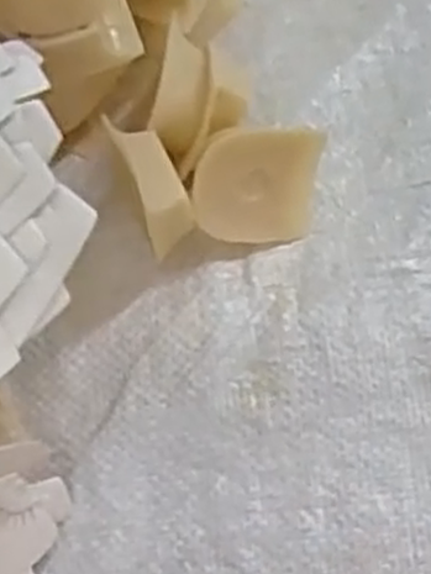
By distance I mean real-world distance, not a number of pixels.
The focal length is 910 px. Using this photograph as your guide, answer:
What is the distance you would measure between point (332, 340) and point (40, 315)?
0.109m

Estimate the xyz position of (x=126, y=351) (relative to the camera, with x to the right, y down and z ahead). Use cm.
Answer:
(-3.1, 2.3, 31.5)

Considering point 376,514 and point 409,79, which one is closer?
point 376,514

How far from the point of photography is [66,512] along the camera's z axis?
28.6 centimetres

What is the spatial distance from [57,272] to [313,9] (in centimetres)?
18.4

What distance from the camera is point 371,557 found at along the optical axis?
281 millimetres

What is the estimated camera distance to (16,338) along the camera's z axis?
0.250 metres

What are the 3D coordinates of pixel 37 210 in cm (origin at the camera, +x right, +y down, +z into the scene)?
(-4.8, -2.0, 24.9)

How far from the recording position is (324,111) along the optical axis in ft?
1.169

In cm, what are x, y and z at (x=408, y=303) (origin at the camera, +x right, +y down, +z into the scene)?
(6.7, 0.6, 32.0)

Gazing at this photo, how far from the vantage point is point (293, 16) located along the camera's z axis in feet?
1.242

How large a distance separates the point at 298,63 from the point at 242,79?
0.024 meters

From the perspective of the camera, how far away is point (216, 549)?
0.284 metres

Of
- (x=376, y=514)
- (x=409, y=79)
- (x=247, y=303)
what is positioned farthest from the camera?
(x=409, y=79)

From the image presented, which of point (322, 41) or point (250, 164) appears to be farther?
point (322, 41)

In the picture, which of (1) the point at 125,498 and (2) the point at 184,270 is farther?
(2) the point at 184,270

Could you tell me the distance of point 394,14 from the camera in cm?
37.7

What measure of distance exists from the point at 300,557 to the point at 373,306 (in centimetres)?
9.2

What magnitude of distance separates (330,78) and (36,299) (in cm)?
16.8

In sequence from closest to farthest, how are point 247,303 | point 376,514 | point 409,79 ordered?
1. point 376,514
2. point 247,303
3. point 409,79

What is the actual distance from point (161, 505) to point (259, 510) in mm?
32

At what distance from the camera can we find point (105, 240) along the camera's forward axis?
0.327m

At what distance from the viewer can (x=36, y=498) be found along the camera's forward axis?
0.911 ft
